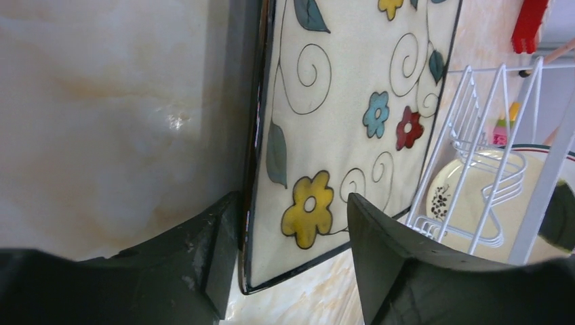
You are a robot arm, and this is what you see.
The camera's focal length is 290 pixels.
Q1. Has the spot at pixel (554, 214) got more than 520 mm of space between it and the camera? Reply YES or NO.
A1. NO

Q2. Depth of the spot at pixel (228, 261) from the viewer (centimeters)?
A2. 11.8 cm

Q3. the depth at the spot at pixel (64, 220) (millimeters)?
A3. 99 mm

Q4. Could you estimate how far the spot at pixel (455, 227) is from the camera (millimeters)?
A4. 382 mm

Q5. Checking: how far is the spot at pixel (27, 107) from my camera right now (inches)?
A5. 3.3 in

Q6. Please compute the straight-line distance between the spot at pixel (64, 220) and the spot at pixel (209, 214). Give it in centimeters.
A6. 4.8 cm

